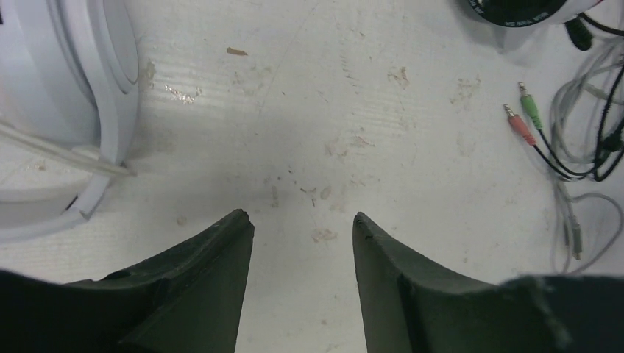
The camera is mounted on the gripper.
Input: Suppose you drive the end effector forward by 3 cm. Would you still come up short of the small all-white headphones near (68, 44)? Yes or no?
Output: Yes.
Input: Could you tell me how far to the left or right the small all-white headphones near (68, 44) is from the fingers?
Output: Left: 4.7 in.
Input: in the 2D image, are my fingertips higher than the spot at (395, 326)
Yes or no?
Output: Yes.
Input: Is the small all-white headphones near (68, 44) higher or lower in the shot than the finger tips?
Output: Higher.
